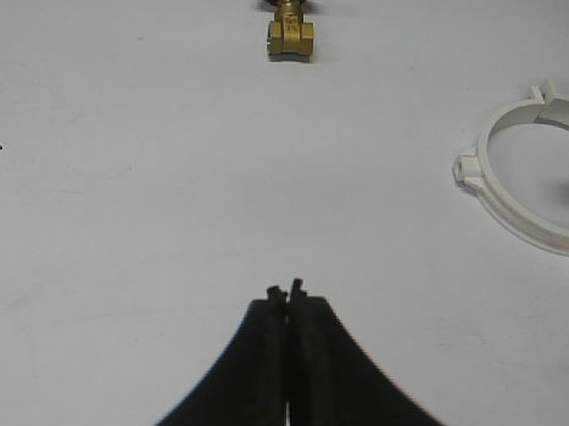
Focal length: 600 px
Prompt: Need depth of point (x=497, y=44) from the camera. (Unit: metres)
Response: ~0.502 m.

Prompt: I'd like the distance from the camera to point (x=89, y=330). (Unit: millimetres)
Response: ~333 mm.

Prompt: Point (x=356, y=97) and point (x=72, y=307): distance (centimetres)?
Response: ~25.0 cm.

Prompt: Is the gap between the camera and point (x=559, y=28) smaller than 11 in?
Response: Nope.

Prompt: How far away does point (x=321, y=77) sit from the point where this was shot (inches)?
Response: ~18.1 in.

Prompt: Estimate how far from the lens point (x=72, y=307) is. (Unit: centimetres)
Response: ~33.8 cm.

